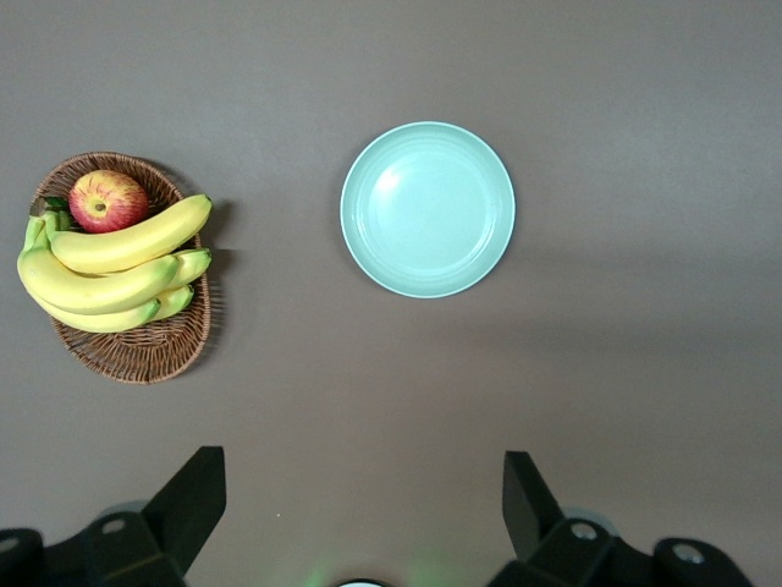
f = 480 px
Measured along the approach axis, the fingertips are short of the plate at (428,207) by 0.406 m.
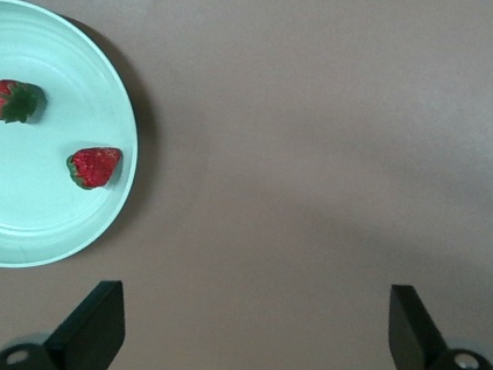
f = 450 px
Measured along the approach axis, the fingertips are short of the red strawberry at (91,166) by 0.160 m.
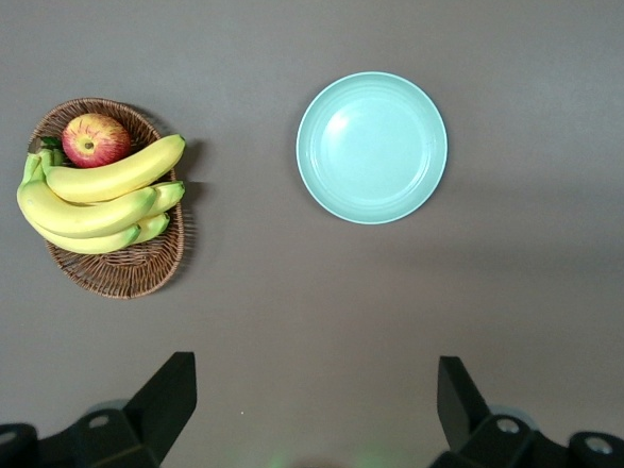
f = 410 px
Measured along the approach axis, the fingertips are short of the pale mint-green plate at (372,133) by 0.408 m.
